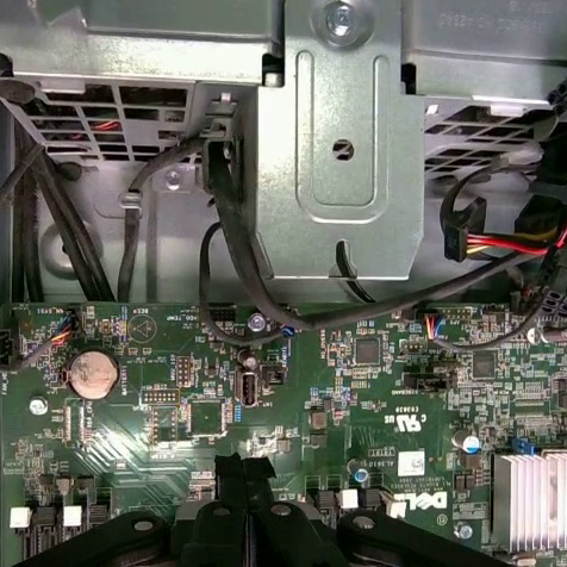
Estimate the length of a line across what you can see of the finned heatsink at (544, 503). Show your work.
Real span ≈ 4.3 cm
Edge pixels: (544, 456), (544, 548)
Span in the image = 548 - 456 = 92 px
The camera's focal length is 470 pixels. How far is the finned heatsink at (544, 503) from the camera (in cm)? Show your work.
Depth = focal length × real span / span in the image = 470 × 4.3 / 92 = 22.0 cm
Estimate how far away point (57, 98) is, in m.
0.140
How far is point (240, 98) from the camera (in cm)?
13.6
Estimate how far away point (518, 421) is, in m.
0.225
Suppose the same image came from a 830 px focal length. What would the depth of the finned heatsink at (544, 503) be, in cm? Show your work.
Depth = focal length × real span / span in the image = 830 × 4.3 / 92 = 38.8 cm
